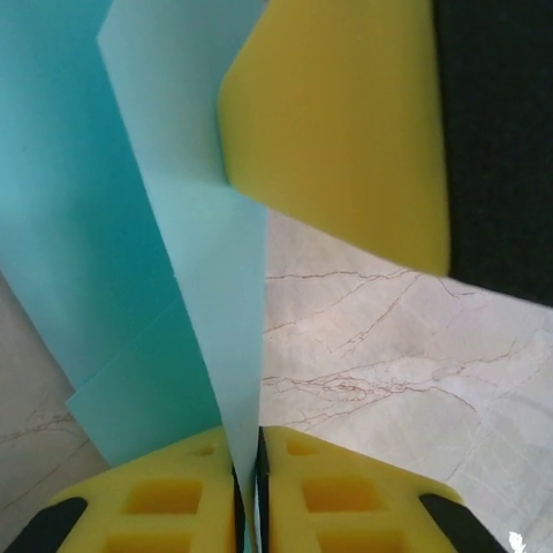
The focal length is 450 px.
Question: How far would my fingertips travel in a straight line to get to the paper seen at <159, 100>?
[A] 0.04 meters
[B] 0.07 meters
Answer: B

